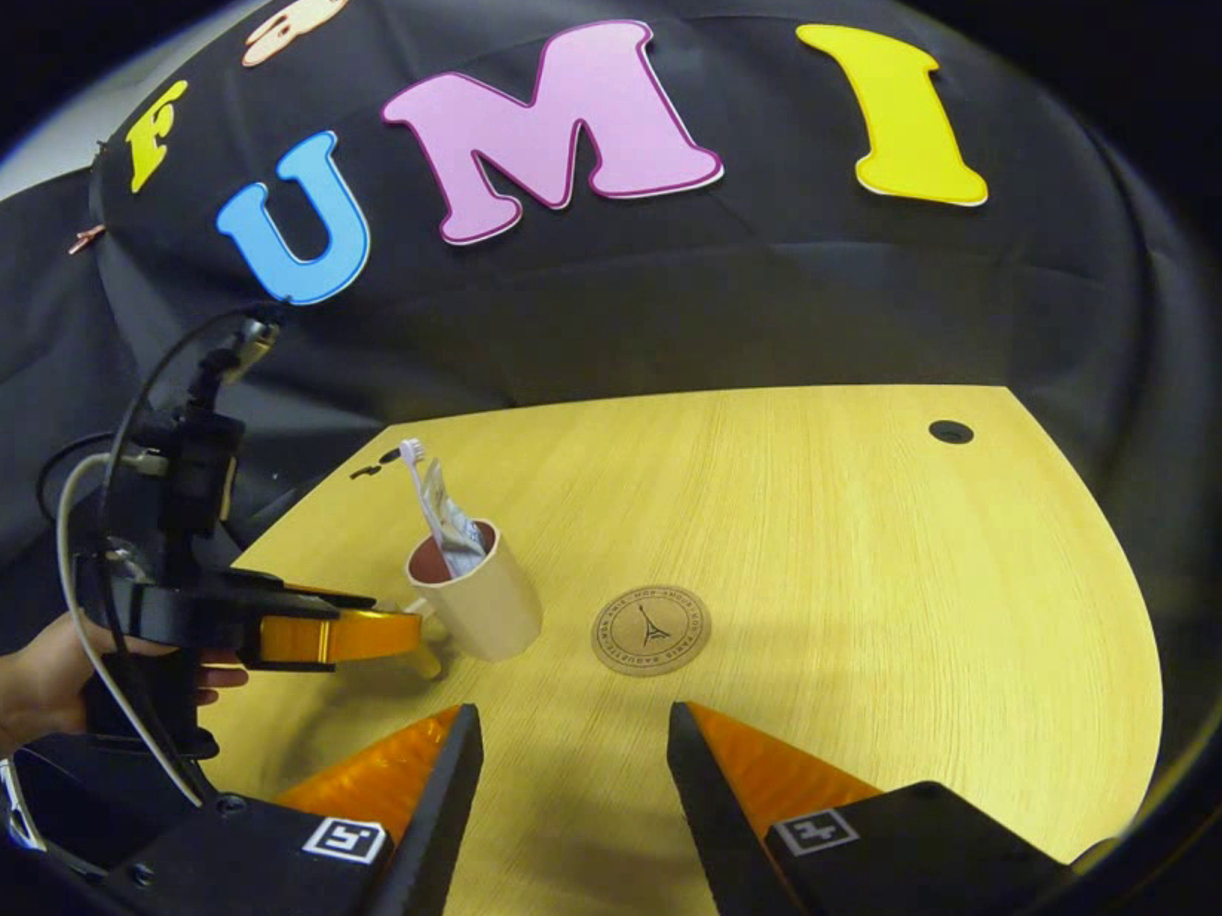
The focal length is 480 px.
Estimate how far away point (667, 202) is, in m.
0.426
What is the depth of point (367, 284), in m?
0.620
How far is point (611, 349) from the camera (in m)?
0.624
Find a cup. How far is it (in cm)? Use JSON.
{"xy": [484, 602], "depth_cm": 31.8}
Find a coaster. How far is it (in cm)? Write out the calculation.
Pixel: (651, 624)
Opposite edges: (592, 645), (709, 616)
Size in the image = √((709 - 592)² + (645 - 616)²) = 121 px
Real size ≈ 8.7 cm
Distance from the camera = focal length × real size / size in the image = 480 × 8.7 / 121 = 34.5 cm
